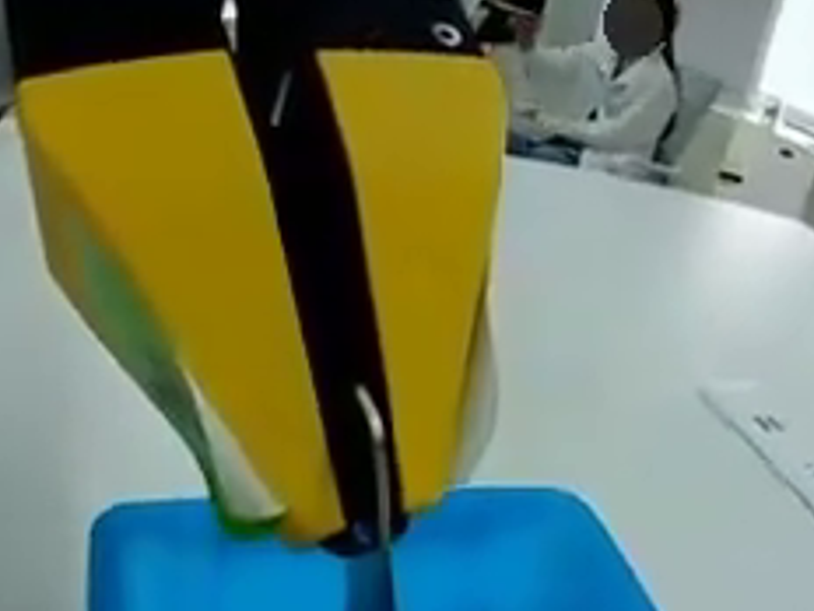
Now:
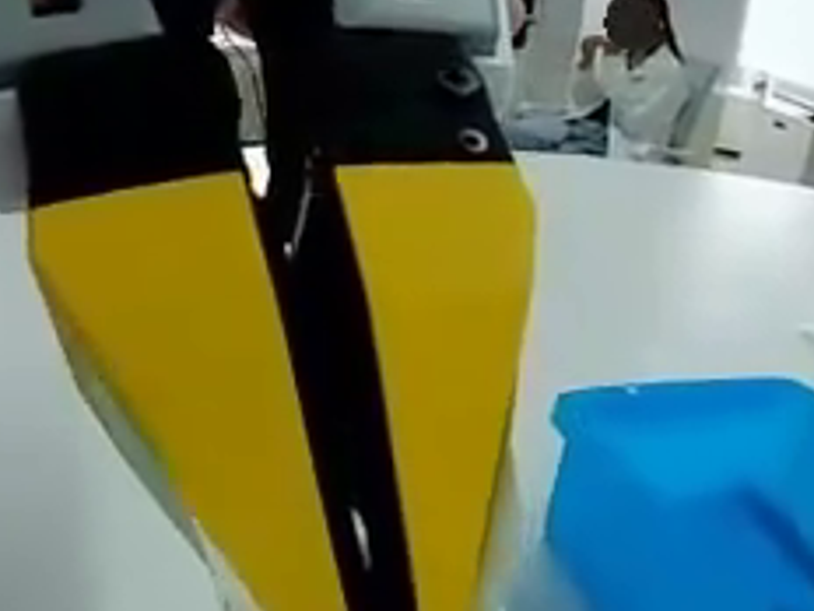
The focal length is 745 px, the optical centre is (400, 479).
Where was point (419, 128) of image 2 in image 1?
moved
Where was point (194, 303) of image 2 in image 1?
moved
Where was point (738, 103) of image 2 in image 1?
[748, 127]
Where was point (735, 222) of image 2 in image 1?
[673, 247]
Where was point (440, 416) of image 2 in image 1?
moved
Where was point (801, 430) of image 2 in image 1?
[564, 570]
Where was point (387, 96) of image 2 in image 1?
moved
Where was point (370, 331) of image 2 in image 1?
moved
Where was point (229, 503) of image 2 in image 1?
moved
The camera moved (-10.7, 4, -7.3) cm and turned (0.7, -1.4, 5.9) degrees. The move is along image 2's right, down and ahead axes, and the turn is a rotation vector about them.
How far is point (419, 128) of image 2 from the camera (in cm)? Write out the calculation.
Match in image 1: it moved, so can't triangulate
Depth: about 7.2 cm
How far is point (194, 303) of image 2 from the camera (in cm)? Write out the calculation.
Match in image 1: it moved, so can't triangulate
Depth: about 6.1 cm
